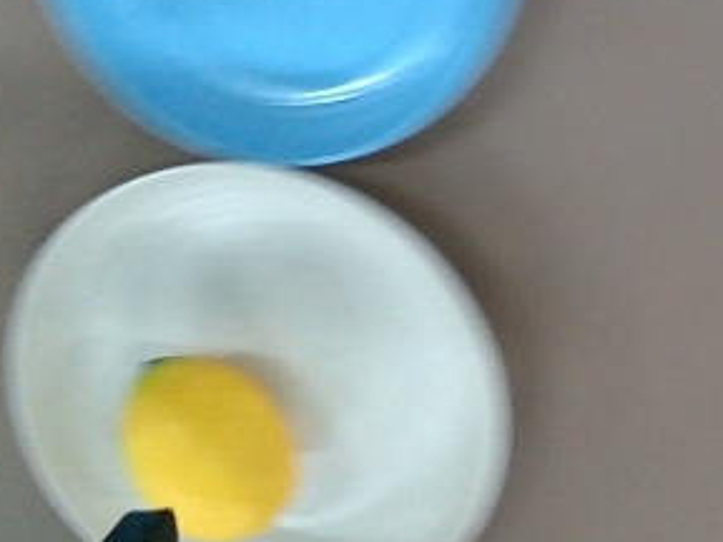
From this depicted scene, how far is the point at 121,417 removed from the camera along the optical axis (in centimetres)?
48.8

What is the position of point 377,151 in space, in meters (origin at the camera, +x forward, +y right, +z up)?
(0.426, 0.008, 0.052)

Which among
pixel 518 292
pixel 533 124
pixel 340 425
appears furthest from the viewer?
pixel 340 425

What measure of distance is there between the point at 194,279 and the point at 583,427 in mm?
188

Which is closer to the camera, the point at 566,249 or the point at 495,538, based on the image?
the point at 566,249

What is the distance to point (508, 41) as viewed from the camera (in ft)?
1.29

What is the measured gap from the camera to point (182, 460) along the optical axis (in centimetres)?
42.5

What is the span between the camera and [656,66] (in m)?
0.38

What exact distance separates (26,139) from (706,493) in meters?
0.35

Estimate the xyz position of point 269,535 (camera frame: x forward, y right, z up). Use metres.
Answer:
(0.492, -0.041, -0.125)

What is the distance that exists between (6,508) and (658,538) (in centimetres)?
33.4

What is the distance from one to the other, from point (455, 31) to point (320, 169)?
9.2 centimetres

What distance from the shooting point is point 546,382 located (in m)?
0.44

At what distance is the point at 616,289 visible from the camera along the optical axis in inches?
16.37

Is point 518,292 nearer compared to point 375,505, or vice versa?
point 518,292

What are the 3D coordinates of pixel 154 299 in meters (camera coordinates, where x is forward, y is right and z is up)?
(0.466, -0.091, -0.012)

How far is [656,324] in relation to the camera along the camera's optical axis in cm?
41.6

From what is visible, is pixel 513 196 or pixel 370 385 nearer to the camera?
pixel 513 196

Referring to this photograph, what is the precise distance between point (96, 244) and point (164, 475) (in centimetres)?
10.4

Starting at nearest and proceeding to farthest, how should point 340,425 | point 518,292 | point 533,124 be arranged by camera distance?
point 533,124 < point 518,292 < point 340,425

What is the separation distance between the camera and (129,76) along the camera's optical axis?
42.6 centimetres

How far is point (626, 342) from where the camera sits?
0.42 m

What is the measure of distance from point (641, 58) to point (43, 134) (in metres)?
0.27
